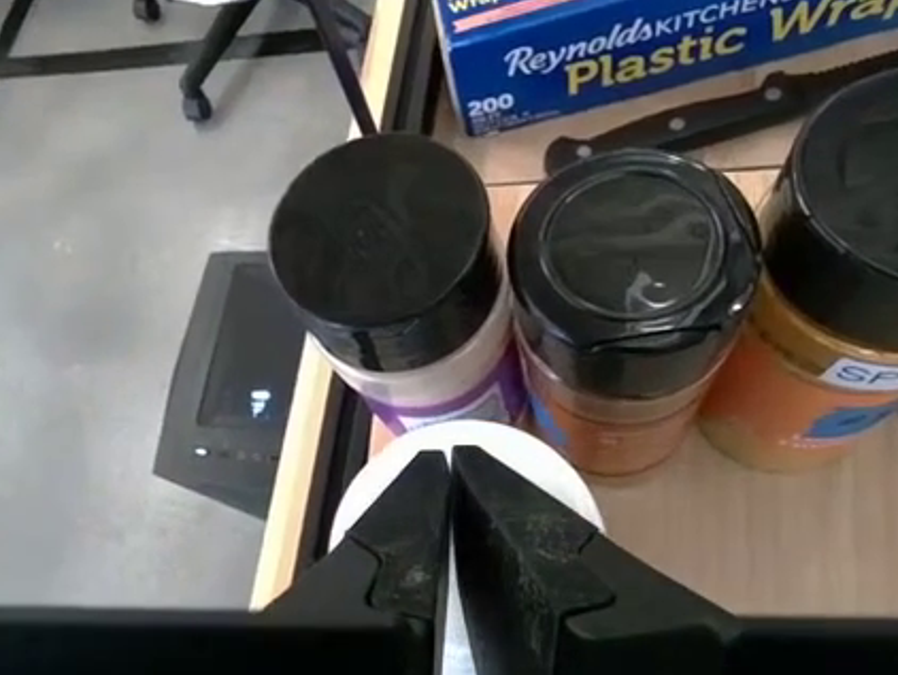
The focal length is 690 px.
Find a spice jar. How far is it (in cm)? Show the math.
Position in the image: (386, 262)
Edges: (299, 310), (498, 267)
Size in pixels = √((498 − 299)² + (310 − 267)²) = 204 px
Physical size ≈ 3.9 cm
Distance from the camera = focal length × physical size / size in pixels = 690 × 3.9 / 204 = 13.2 cm
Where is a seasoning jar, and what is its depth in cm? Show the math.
Position in the image: (635, 241)
Edges: (508, 251), (721, 358)
Size in pixels = √((721 − 508)² + (358 − 251)²) = 238 px
Physical size ≈ 4.3 cm
Distance from the camera = focal length × physical size / size in pixels = 690 × 4.3 / 238 = 12.5 cm
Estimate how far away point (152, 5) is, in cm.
165.2
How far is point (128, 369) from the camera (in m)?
1.300
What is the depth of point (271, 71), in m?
1.506
